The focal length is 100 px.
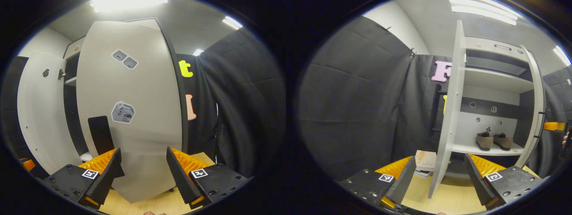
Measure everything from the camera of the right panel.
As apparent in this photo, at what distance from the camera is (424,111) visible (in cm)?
107.0

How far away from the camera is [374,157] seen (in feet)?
2.504

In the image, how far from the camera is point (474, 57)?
0.513m

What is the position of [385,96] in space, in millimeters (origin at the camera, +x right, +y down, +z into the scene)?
(-473, -131, 957)

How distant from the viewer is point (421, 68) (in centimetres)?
118.8

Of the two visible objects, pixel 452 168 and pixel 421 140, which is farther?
pixel 421 140

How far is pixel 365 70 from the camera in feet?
2.237

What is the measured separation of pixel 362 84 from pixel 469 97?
92.3 centimetres

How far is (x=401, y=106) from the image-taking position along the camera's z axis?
3.787 ft

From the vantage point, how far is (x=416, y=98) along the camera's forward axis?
1.116 meters

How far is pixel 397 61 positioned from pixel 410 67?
0.212m

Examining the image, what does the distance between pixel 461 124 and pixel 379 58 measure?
3.521 ft

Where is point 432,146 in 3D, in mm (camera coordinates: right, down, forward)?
(32, 503, 1003)

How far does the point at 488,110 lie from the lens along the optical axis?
62.2 centimetres

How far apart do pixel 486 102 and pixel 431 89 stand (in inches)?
25.45

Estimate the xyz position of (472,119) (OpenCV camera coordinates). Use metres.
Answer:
(0.323, 0.101, 0.659)

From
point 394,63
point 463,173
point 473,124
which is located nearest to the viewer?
point 463,173

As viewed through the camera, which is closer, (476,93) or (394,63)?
(476,93)

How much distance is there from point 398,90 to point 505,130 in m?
1.223

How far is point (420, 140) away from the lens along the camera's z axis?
1042mm

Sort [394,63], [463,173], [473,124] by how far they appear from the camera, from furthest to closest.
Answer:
[394,63] > [473,124] > [463,173]

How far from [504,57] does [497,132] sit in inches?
24.46

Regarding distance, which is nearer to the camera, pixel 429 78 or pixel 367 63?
pixel 367 63
